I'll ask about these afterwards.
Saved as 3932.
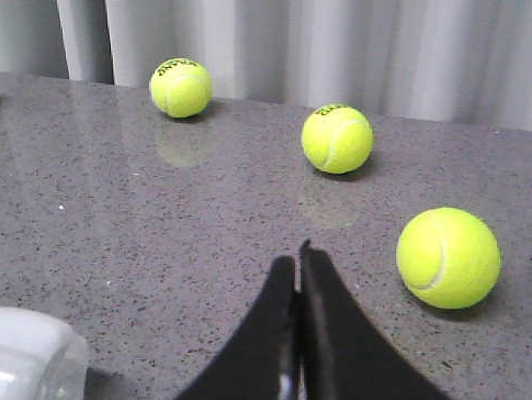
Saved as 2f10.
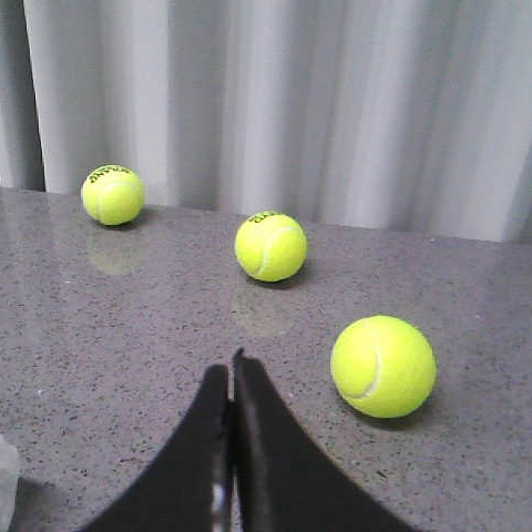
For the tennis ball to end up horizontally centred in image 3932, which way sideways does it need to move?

Left

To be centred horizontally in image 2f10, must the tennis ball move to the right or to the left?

Left

